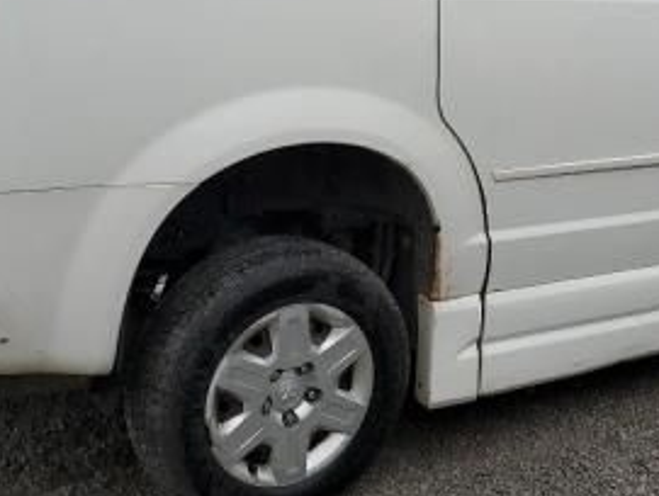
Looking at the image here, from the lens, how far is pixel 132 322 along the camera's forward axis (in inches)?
118

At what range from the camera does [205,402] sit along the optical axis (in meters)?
2.75

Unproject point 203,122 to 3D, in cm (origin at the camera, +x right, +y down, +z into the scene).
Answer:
(-28, -28, 259)

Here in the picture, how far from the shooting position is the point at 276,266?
278 cm

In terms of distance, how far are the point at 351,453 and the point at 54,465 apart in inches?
34.0

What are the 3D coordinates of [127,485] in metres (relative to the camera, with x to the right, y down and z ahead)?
(-0.53, 0.62, 3.21)

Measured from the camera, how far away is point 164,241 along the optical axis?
9.29ft

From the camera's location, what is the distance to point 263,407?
2858 mm

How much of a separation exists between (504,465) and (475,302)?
0.49m

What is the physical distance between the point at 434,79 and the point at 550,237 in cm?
61

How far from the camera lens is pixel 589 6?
10.1 feet

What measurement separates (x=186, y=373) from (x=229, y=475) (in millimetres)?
299

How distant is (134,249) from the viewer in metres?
2.59

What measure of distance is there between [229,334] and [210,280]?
13 cm

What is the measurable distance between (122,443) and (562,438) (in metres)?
1.27

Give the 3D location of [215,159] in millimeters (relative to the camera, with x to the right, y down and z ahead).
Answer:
(-251, -198, 2605)

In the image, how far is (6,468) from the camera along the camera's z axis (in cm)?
332

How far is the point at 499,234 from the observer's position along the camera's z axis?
10.1 feet
